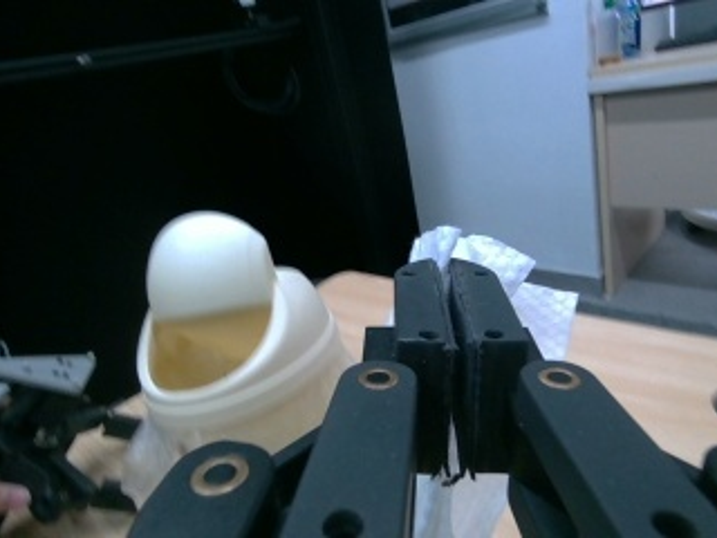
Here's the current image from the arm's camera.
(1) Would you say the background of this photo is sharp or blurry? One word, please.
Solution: Blurry
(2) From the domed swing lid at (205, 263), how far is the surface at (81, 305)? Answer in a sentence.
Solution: From the domed swing lid at (205, 263) to the surface at (81, 305) it is 1.23 metres.
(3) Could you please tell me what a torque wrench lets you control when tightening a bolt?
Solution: The tightening torque applied
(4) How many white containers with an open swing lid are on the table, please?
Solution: There is one white container with an open swing lid.
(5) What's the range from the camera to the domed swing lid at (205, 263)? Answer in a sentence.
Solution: The z-distance from the camera to the domed swing lid at (205, 263) is 0.30 metres.
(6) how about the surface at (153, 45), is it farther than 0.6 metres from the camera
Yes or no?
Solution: yes
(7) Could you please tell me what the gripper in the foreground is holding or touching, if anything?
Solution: It appears to be pinching a crumpled white tissue between its closed jaws.
